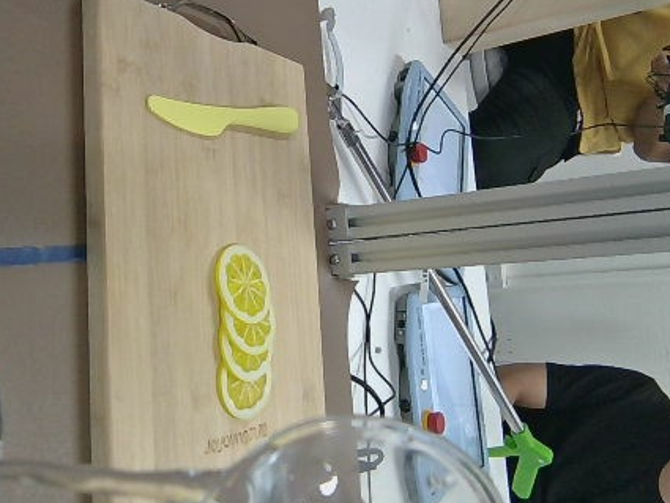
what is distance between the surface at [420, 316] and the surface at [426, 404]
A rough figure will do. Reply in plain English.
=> I'd say 12 cm.
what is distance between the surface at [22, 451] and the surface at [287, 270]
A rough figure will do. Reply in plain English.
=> I'd say 26 cm.
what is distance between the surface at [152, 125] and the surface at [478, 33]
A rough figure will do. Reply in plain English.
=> I'd say 92 cm.
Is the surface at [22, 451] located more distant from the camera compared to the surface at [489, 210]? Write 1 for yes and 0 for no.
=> 0
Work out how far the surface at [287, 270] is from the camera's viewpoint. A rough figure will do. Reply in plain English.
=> Roughly 60 cm from the viewpoint.
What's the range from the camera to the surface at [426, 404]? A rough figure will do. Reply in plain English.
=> I'd say 101 cm.
